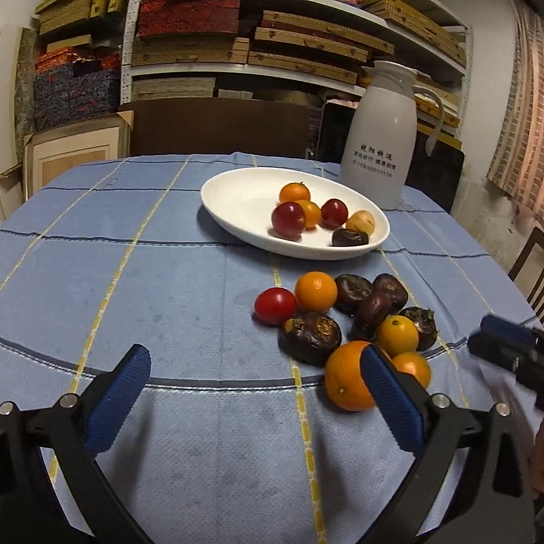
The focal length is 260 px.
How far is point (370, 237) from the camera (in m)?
0.302
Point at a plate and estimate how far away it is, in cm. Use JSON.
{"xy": [240, 199], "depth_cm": 36.9}
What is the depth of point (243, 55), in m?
0.830
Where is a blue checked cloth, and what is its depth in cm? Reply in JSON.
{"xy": [210, 456], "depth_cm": 12.2}
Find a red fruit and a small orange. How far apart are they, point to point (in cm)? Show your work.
Red fruit: at (275, 304), depth ≈ 19.3 cm
Small orange: at (315, 291), depth ≈ 20.1 cm
Gap in the image plane ≈ 3.4 cm
Depth gap = 20.1 − 19.3 = 0.8 cm
Total distance = √(gap in the image plane² + depth gap²) = √(3.4² + 0.8²) = 3.5 cm
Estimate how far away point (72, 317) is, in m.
0.182
